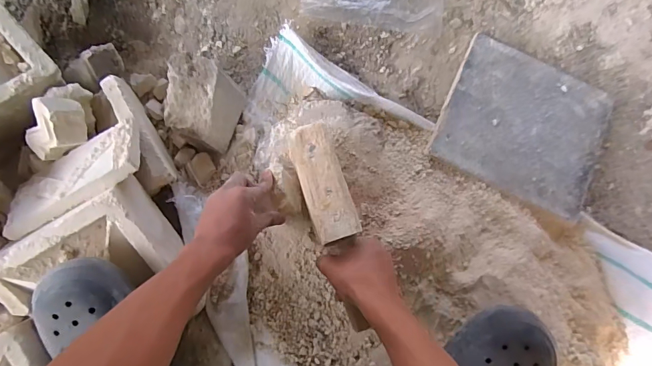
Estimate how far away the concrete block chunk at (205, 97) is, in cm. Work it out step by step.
Endpoints: (204, 56), (205, 148)
Actual size ~ 13.6 cm
Size in pixels = sqrt((205 - 204)**2 + (148 - 56)**2) = 92 px
Focal length ~ 410 px
Depth = focal length * actual size / size in pixels = 410 * 13.6 / 92 = 60.6 cm
